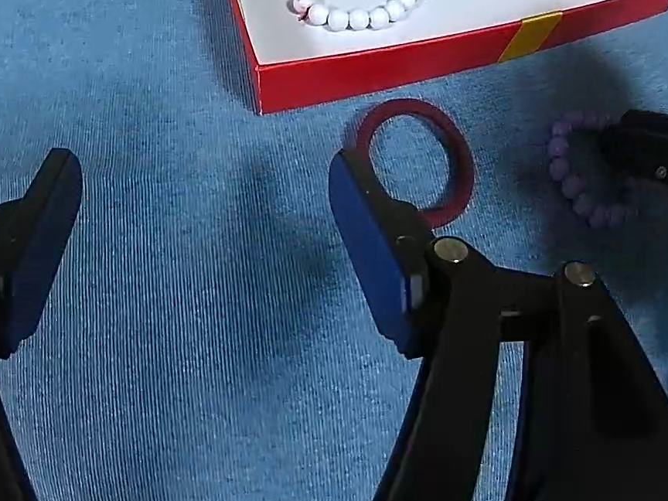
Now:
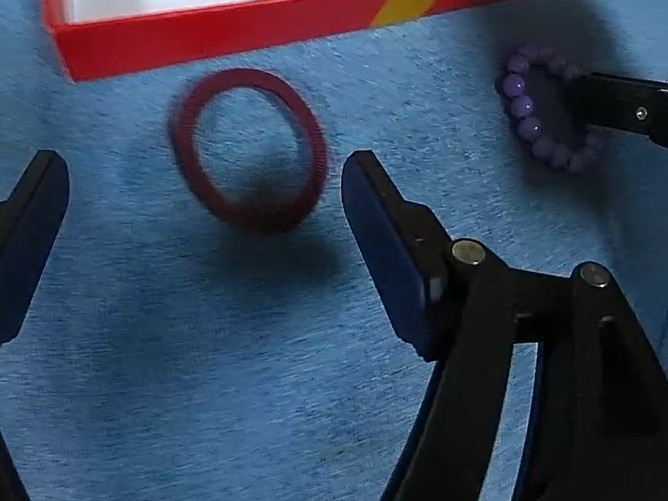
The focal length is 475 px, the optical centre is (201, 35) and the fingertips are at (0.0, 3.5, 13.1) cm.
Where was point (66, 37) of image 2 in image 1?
[262, 76]
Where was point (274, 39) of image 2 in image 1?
[425, 74]
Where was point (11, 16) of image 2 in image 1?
[192, 57]
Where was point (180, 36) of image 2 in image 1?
[352, 74]
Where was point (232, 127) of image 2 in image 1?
[397, 147]
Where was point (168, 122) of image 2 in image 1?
[344, 145]
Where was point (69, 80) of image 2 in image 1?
[258, 113]
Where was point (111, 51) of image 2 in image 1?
[296, 87]
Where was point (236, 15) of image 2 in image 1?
[395, 54]
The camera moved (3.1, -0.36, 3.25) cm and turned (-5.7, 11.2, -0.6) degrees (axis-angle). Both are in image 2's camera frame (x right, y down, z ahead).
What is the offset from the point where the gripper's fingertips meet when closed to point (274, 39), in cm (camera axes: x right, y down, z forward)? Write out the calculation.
Match in image 1: (425, 74)
Lens distortion: too large to triangulate
Depth ≈ 16.5 cm
Right of the camera = (x - centre x) * depth / focal length = (274 - 201) * 16.5 / 475 = 2.5 cm
Down from the camera = (y - centre y) * depth / focal length = (39 - 35) * 16.5 / 475 = 0.1 cm
From the fingertips = (right, down, depth) - fingertips = (2.5, 0.1, 16.5) - (0.0, 3.5, 13.1) = (2.5, -3.4, 3.4) cm
Is that point where the fingertips would close? no
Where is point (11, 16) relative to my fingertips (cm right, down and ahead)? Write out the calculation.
Match in image 1: (192, 57)
Lens distortion: too large to triangulate
Depth ≈ 17.9 cm
Right of the camera ≈ -7.6 cm
Down from the camera ≈ -0.7 cm
From the fingertips = (right, down, depth) - fingertips = (-7.6, -0.7, 17.9) - (0.0, 3.5, 13.1) = (-7.6, -4.2, 4.8) cm
Is that point where the fingertips would close? no
